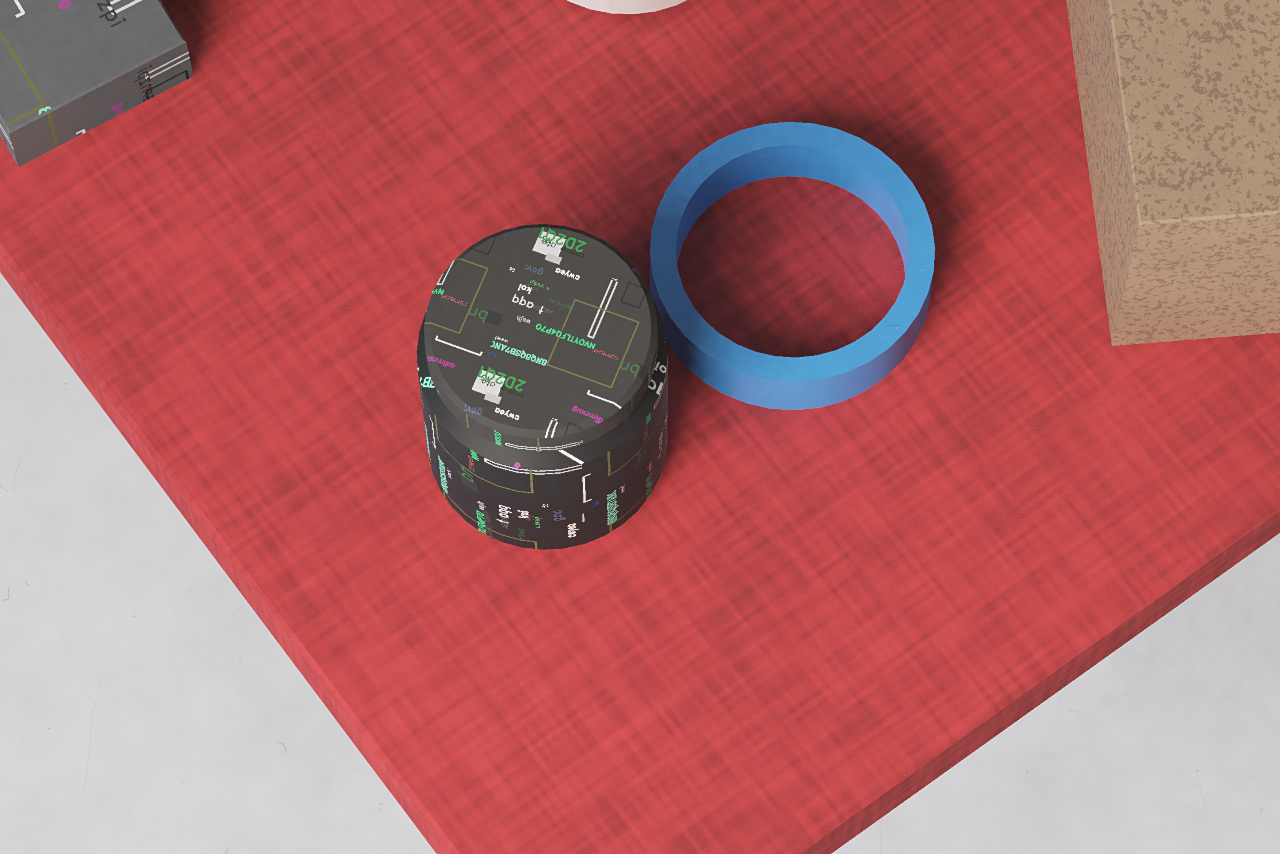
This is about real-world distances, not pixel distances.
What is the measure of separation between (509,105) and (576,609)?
18.1cm

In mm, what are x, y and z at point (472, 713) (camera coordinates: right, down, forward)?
(-53, 91, 1510)

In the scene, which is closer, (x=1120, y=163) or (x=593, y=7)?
(x=1120, y=163)

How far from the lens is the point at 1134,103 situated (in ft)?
4.867

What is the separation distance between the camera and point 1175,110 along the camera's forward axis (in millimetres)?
1483

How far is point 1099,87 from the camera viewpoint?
5.040ft

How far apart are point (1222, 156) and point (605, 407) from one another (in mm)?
209

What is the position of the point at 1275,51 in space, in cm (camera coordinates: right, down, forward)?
(20.0, -11.8, 149.0)

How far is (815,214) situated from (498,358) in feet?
0.548

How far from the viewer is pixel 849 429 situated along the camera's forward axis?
1.546 m

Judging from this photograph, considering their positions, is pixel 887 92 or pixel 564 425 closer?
pixel 564 425

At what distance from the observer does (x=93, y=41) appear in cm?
157.1

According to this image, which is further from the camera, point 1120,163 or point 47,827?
point 47,827

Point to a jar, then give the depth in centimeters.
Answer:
(544, 387), 144.9 centimeters

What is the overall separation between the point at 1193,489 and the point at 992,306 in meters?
0.091

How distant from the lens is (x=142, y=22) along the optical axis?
1.573m

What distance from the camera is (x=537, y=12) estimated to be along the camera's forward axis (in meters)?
1.605

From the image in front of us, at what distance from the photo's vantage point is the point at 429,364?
1.454m
